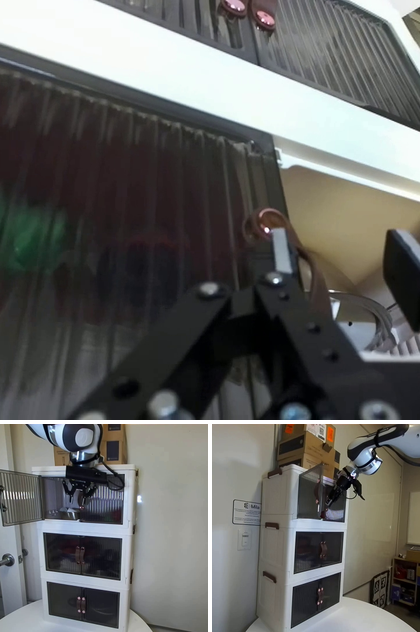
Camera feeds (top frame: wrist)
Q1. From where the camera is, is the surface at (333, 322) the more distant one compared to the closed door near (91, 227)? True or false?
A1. false

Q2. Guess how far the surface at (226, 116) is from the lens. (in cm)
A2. 21.8 cm

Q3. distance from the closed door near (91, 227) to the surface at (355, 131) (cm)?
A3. 16.8 cm

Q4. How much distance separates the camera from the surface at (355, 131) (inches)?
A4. 10.0 in

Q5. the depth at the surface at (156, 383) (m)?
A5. 0.088 m

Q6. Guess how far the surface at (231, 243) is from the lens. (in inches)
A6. 7.2 in

